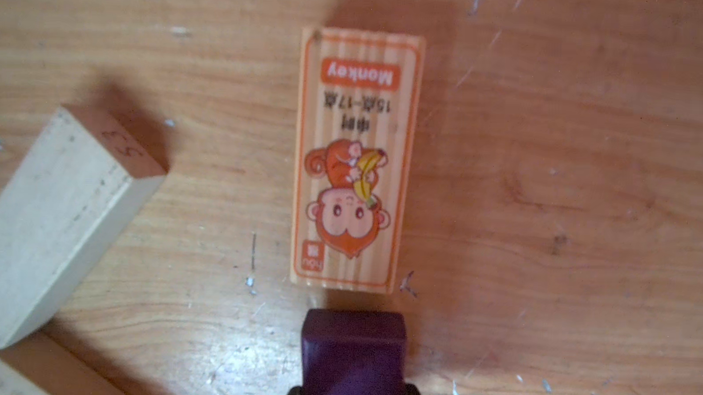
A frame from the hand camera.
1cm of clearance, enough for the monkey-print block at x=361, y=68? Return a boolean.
False

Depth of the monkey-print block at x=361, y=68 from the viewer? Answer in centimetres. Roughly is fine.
7cm

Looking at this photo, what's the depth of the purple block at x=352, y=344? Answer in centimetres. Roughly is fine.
8cm

